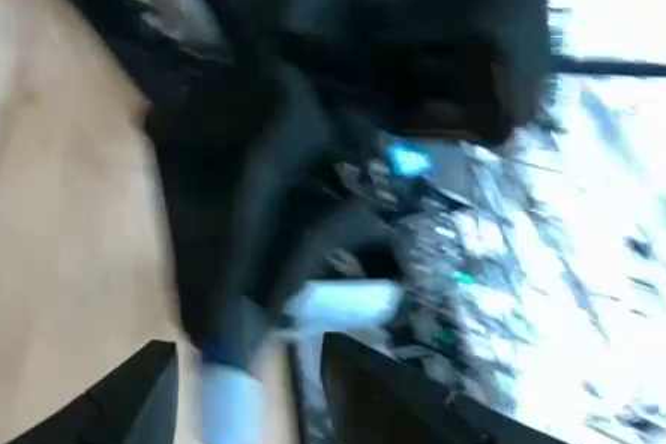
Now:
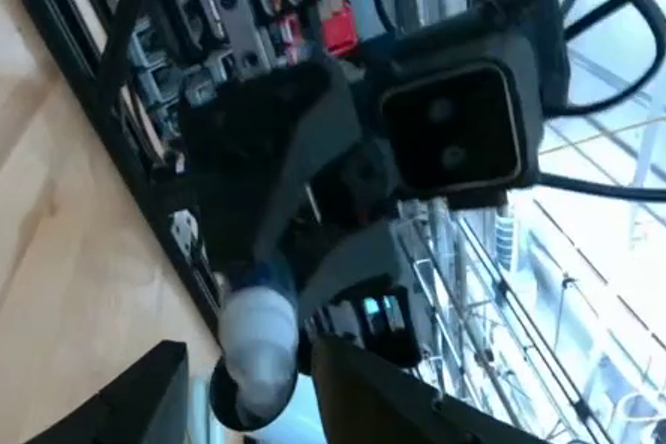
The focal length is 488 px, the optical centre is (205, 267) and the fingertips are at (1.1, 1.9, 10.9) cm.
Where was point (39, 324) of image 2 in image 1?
[33, 228]
